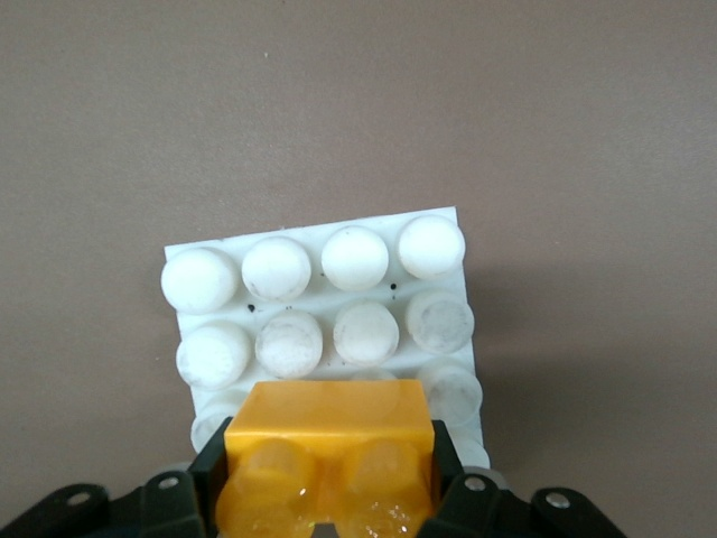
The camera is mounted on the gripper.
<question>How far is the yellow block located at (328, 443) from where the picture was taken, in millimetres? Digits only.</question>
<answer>124</answer>
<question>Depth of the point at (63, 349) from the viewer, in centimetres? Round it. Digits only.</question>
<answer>19</answer>
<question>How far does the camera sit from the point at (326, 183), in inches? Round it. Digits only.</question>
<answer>8</answer>
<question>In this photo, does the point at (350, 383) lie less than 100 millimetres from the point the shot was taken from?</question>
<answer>Nope</answer>
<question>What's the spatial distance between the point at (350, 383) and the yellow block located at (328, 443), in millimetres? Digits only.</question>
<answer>35</answer>
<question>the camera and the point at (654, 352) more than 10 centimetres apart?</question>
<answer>Yep</answer>
